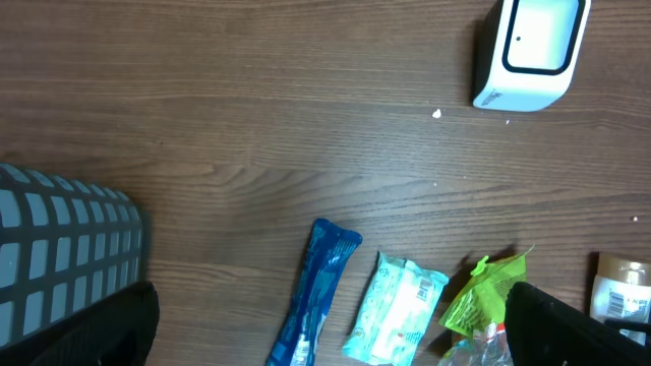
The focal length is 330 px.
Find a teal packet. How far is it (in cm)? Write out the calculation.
Pixel: (405, 289)
Endpoints: (363, 302), (426, 327)
Size in pixels = √((426 - 363)² + (327 - 302)²) = 68 px
True size ≈ 7.5 cm
Depth = focal length × true size / size in pixels = 330 × 7.5 / 68 = 36.4 cm
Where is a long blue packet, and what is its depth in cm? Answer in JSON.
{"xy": [336, 242], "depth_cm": 37.7}
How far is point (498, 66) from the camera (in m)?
0.353
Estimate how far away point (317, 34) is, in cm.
42.6
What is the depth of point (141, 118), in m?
0.424
